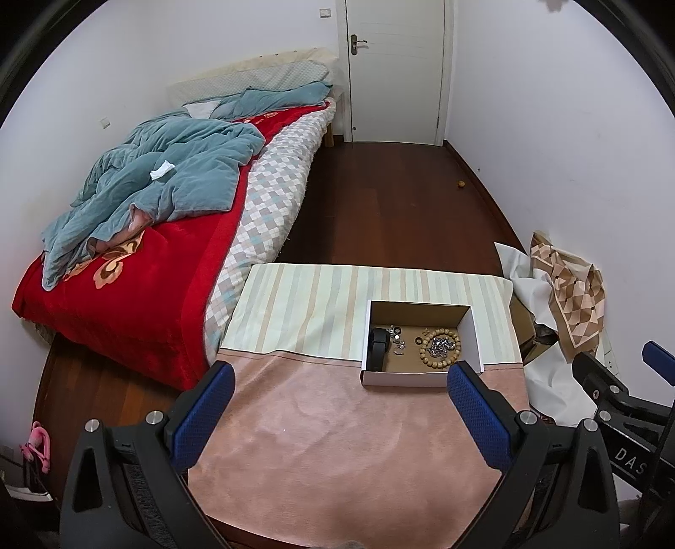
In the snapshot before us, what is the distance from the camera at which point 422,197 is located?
1511 mm

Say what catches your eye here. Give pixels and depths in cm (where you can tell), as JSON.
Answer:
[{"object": "wooden bead bracelet", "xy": [440, 349]}, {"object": "bed", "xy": [127, 254], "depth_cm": 57.7}, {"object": "shallow white cardboard box", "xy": [405, 379], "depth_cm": 35.5}, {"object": "patterned cloth", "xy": [565, 292]}, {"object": "black band", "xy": [378, 344]}, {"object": "closed white door", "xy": [395, 72], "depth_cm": 156.2}]

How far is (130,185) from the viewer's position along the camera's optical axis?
26.59 inches

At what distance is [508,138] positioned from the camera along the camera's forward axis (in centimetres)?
104.1

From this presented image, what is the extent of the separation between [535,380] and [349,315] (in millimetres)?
706

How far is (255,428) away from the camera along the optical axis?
0.352m

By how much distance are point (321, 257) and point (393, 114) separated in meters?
1.644

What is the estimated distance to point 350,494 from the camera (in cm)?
28.6

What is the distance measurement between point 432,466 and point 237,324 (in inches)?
16.82

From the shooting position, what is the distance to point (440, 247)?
122.8 centimetres

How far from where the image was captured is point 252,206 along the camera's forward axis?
67.8 centimetres

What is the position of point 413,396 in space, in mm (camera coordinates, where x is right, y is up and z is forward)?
(119, -176, 379)

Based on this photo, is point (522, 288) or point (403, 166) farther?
point (403, 166)

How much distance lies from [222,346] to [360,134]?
7.413ft

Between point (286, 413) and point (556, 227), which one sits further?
point (556, 227)

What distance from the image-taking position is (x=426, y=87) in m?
1.638

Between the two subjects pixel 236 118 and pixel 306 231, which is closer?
pixel 306 231

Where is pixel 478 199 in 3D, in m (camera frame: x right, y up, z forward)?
(0.944, 0.590, 1.507)
